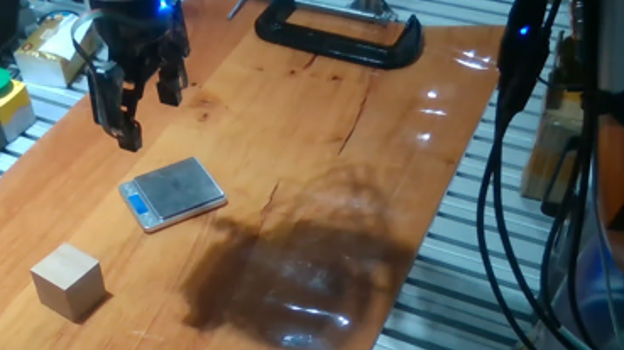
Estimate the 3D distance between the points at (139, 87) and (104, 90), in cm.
4.3
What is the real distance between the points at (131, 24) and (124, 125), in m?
0.106
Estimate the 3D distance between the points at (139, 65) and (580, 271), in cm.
45.9
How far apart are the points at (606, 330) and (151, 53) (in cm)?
50.1
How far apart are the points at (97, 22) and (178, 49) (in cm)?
12.9
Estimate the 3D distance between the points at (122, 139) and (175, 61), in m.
0.101
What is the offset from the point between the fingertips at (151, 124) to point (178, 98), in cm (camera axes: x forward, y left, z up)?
1.5, -2.8, 3.1
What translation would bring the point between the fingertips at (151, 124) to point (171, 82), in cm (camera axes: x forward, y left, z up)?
0.2, -2.2, 4.7
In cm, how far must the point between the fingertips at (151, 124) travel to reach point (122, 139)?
5.9
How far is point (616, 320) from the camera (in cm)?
66.8
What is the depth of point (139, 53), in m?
0.762
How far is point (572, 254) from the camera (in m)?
0.708
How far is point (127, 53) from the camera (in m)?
0.748
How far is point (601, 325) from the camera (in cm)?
67.3
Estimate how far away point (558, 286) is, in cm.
70.9
